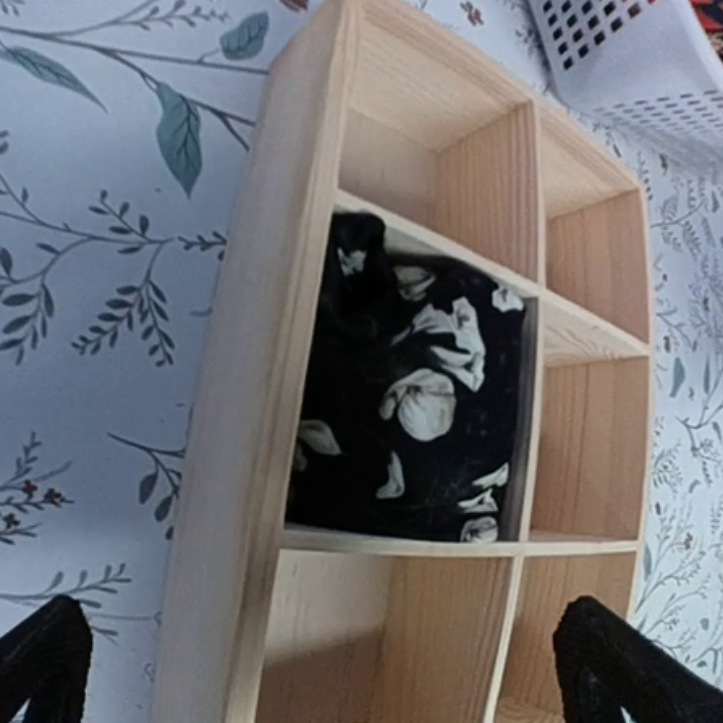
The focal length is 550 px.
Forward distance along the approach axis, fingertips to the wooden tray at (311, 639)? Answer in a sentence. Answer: The remaining forward travel before the fingers are even with the wooden tray at (311, 639) is 4.5 cm.
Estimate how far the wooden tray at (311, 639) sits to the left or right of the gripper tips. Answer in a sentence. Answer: Laterally, the wooden tray at (311, 639) lies away from the gripper tips by 0.4 cm to the left.
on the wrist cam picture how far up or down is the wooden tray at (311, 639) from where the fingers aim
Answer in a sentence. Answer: Aligning the fingers with the wooden tray at (311, 639), as seen in the wrist camera, takes a vertical move of 6.6 cm down.
